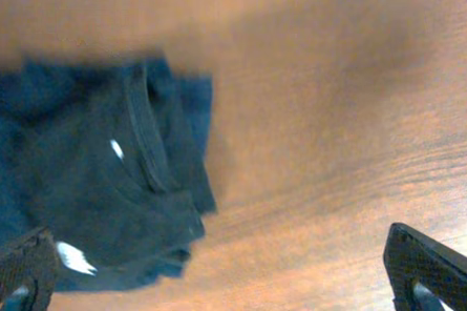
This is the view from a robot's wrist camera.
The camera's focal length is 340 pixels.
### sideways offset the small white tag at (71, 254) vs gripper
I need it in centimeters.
14.8 left

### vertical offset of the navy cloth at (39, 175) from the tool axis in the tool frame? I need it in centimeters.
12.6 down

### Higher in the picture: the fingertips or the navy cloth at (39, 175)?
the navy cloth at (39, 175)

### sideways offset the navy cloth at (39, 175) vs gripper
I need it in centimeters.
18.5 left

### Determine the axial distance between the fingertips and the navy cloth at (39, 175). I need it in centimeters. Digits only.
21.1

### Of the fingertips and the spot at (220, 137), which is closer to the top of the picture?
the spot at (220, 137)

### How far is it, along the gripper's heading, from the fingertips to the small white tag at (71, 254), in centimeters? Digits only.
17.0

